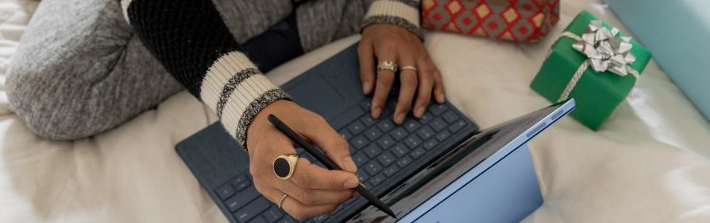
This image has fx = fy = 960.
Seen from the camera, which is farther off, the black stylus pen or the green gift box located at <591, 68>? The green gift box
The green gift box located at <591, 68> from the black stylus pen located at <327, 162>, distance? Around 29.7 cm
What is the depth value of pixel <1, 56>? Around 103.2 cm
